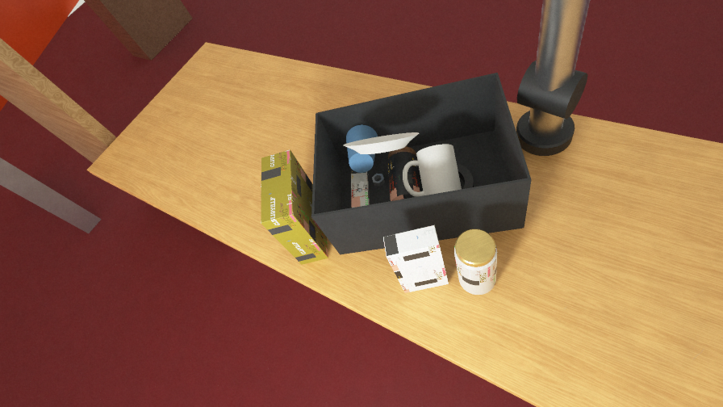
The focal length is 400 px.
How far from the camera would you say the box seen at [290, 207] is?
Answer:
roughly 72.7 cm
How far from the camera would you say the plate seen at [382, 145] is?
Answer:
roughly 73.2 cm
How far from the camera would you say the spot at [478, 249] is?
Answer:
roughly 64.5 cm
